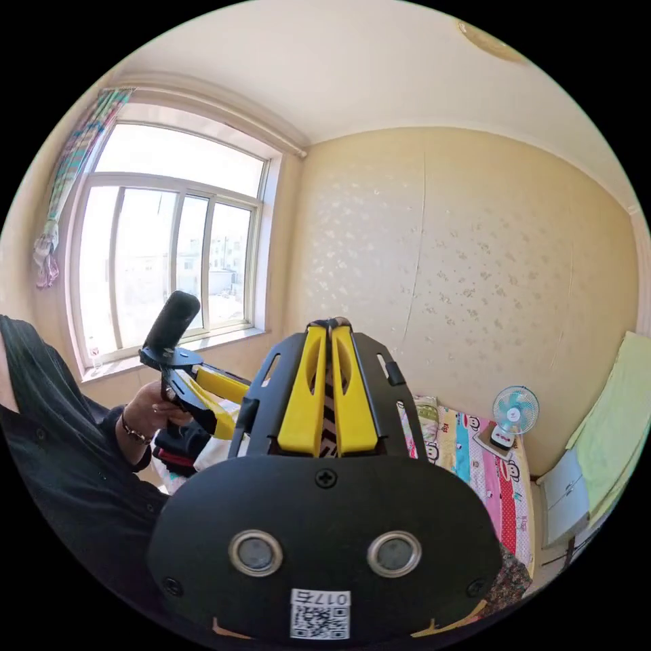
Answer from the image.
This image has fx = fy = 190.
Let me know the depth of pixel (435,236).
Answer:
131.0 centimetres.
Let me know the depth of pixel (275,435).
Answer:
6.1 centimetres.
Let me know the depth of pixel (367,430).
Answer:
6.3 centimetres.
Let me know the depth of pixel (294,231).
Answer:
191.6 centimetres.
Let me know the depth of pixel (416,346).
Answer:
151.3 centimetres.
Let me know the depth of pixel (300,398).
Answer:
7.4 centimetres.
